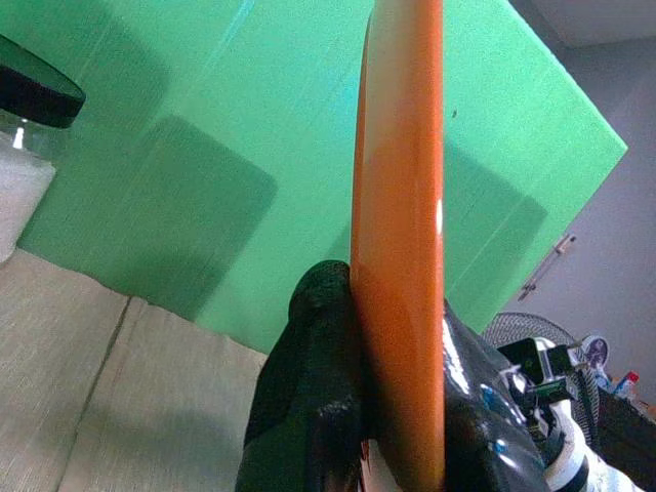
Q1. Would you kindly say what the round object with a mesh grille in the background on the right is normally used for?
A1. It looks like a fan, which is normally used to move air and keep people cool.

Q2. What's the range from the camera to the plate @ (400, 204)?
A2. around 6.0 cm

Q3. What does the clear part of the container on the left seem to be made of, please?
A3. Clear plastic or glass

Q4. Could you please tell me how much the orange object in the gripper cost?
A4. Sorry, I can't tell its price.

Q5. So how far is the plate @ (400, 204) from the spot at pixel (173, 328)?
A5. around 42.3 cm

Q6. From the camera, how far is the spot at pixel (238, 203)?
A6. around 43.4 cm

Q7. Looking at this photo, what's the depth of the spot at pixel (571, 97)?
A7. around 50.6 cm

